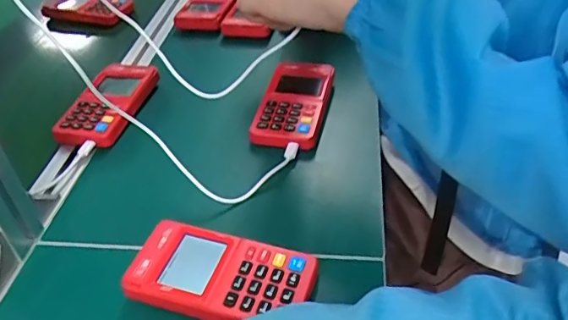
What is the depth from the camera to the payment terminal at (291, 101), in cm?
54.1
